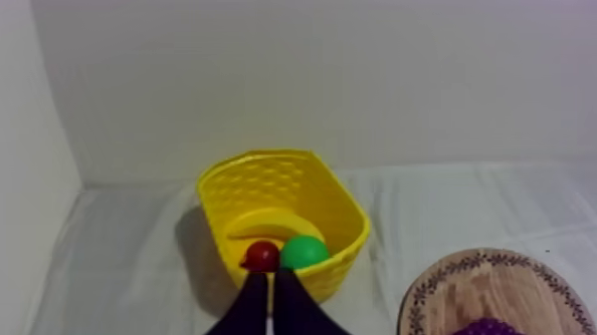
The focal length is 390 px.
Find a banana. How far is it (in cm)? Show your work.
Location: (270, 221)
Opposite edges: (230, 222), (314, 225)
Apparent span = √((314 − 230)² + (225 − 222)²) = 84 px
Physical span ≈ 13.2 cm
Depth = focal length × physical span / apparent span = 390 × 13.2 / 84 = 61.3 cm
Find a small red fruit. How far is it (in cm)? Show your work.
Location: (261, 256)
Opposite edges: (244, 256), (278, 256)
Apparent span = 278 − 244 = 34 px
Physical span ≈ 4.8 cm
Depth = focal length × physical span / apparent span = 390 × 4.8 / 34 = 55.1 cm
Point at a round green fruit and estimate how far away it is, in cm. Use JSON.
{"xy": [305, 252], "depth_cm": 47.9}
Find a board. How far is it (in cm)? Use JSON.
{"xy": [517, 291], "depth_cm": 46.8}
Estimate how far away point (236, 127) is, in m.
0.672
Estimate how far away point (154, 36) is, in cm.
56.9
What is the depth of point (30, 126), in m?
0.533
